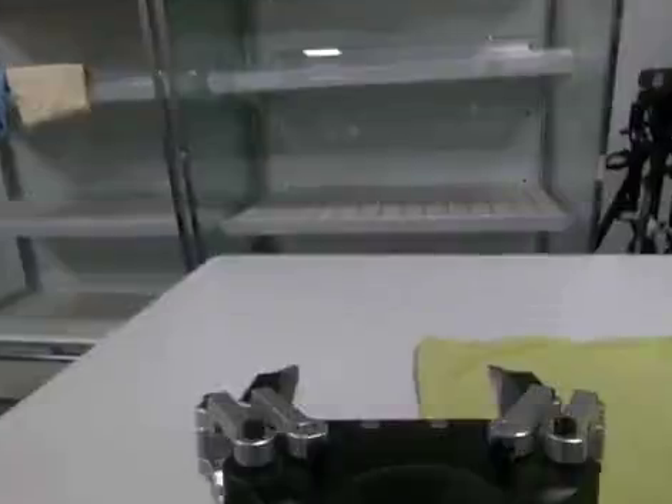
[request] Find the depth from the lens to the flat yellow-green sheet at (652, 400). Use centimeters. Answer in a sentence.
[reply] Seen from the camera, the flat yellow-green sheet at (652, 400) lies at a depth of 36.2 cm.
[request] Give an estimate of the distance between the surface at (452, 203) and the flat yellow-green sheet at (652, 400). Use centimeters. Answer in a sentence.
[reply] The distance from the surface at (452, 203) to the flat yellow-green sheet at (652, 400) is 95.2 cm.
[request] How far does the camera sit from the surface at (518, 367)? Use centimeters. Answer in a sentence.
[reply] The distance between the camera and the surface at (518, 367) comes out to 42.6 cm.
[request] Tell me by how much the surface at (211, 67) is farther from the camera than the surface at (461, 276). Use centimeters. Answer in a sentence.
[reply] The distance from the camera to the surface at (211, 67) exceeds that to the surface at (461, 276) by 62.8 cm.
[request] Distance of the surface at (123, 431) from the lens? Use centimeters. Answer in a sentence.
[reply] In this image, the depth of the surface at (123, 431) is roughly 39.3 cm.
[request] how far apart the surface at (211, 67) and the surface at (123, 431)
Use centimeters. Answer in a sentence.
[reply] The surface at (211, 67) and the surface at (123, 431) are 110.3 cm apart.
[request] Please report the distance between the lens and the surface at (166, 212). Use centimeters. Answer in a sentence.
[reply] As far as I can tell, the surface at (166, 212) is 137.4 cm from the camera.
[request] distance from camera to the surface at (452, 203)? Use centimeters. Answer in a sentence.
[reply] The surface at (452, 203) is at a depth of 127.8 cm.
